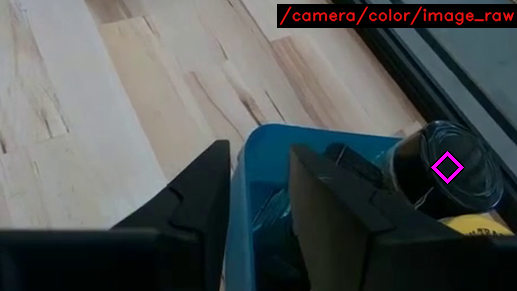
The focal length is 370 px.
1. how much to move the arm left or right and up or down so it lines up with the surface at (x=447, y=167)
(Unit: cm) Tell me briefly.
8.8 cm to the right and 3.2 cm down, roughly.
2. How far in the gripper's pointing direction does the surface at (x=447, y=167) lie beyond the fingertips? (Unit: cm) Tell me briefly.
Around 4.7 cm forward.
